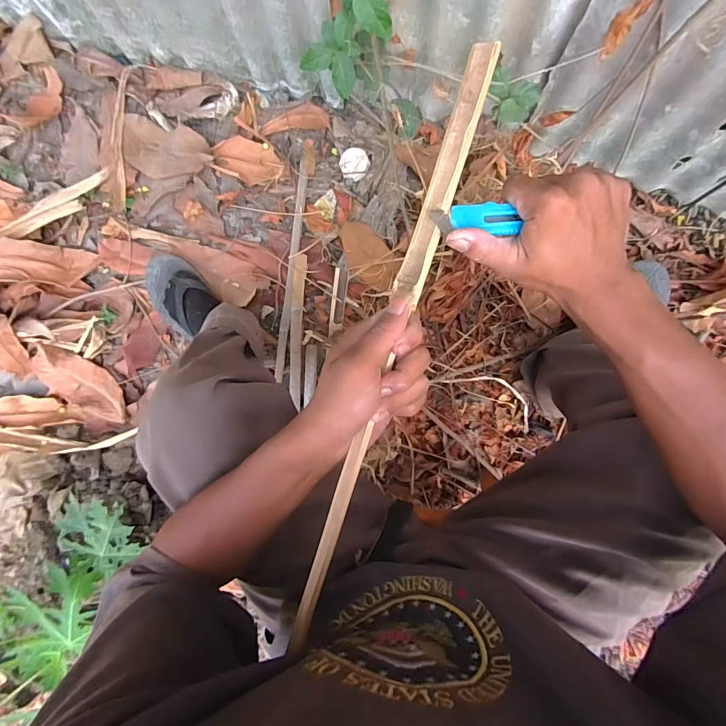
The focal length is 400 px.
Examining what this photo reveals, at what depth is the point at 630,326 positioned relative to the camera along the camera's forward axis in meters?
0.280

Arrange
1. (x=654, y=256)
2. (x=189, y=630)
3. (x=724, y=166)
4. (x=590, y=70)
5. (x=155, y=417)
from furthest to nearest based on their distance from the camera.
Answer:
(x=654, y=256) > (x=724, y=166) > (x=590, y=70) > (x=155, y=417) > (x=189, y=630)

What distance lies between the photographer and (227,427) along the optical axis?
384 mm

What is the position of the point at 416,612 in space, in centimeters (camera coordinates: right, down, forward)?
(5.2, 24.2, 38.3)

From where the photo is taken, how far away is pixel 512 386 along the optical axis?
0.762m

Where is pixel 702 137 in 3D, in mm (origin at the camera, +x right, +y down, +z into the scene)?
(529, -352, 616)

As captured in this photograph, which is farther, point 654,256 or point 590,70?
point 654,256

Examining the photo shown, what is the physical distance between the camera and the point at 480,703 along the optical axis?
0.255m

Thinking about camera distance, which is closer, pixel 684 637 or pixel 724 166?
pixel 684 637

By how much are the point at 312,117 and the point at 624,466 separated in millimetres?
770

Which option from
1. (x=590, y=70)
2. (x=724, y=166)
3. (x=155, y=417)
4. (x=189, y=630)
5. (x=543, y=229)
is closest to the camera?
(x=543, y=229)

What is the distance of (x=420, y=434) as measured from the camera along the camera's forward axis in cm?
76.4

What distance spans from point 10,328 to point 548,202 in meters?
0.995

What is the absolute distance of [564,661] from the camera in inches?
11.25

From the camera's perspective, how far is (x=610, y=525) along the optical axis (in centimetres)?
36.3

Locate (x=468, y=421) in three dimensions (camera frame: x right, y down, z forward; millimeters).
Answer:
(209, 116, 785)

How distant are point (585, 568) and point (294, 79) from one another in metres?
0.881

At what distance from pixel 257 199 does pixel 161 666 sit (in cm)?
74.6

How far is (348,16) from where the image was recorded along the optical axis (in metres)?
0.534

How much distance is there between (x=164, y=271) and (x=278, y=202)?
0.889 feet

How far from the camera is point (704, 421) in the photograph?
10.51 inches

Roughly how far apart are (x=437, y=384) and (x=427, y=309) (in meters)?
0.146

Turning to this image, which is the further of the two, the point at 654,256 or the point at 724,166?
the point at 654,256
